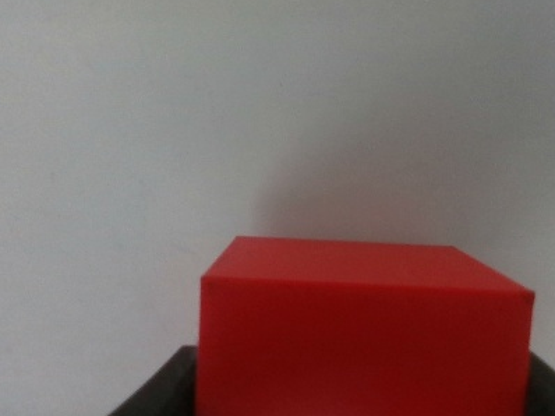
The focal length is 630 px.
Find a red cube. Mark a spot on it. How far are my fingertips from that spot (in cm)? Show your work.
Where the fingertips would meet: at (342, 398), depth ~ 11.9 cm
Red cube: at (363, 345), depth ~ 9.4 cm
Forward = object depth - fingertip depth = 9.4 - 11.9 = -2.5 cm
Right of the fingertips ~ 0.2 cm
Down from the fingertips ~ -1.4 cm
Distance = sqrt(forward**2 + right**2 + down**2) = sqrt((-2.5)**2 + 0.2**2 + (-1.4)**2) = 2.9 cm
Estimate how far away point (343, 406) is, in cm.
9.5
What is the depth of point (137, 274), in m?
0.15
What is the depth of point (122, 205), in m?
0.15
